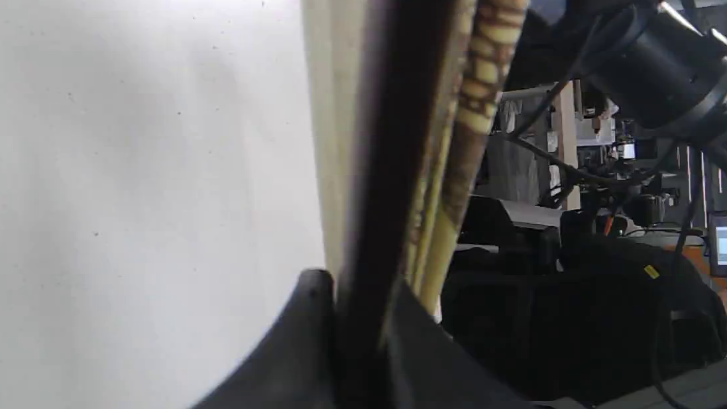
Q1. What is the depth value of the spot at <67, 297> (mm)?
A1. 266 mm

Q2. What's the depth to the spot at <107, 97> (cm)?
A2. 28.7 cm

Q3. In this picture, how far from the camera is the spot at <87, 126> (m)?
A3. 0.276 m

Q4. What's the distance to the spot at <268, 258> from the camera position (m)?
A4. 0.421 m

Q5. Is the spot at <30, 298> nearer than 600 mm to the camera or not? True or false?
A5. true

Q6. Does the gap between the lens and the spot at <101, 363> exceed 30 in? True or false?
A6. false

